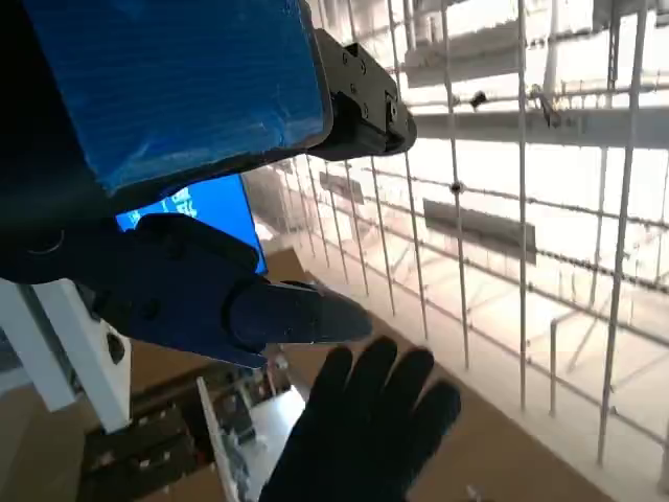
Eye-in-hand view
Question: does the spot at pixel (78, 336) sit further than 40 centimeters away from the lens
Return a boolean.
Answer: true

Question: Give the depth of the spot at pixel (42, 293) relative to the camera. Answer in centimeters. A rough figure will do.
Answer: 81 centimeters

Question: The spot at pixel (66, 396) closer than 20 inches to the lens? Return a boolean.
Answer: false

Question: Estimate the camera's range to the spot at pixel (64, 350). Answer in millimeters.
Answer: 911 millimeters

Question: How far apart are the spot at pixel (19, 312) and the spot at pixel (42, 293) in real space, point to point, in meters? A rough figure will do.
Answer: 0.06 meters

